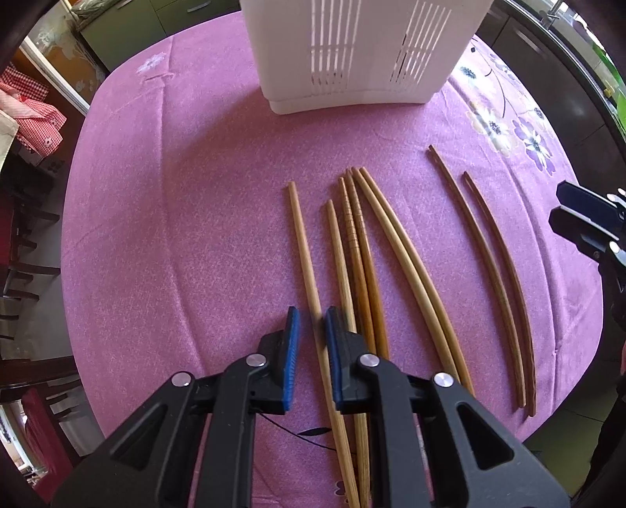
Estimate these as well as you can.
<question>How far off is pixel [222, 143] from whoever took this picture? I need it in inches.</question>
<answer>5.8 inches</answer>
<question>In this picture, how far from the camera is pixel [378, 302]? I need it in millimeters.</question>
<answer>126 millimeters</answer>
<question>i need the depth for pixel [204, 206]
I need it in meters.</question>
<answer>0.140 meters</answer>
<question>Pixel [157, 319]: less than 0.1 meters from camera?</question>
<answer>no</answer>
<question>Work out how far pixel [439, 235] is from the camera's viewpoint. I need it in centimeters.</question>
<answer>13.6 centimeters</answer>
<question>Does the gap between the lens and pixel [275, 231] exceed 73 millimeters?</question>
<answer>yes</answer>
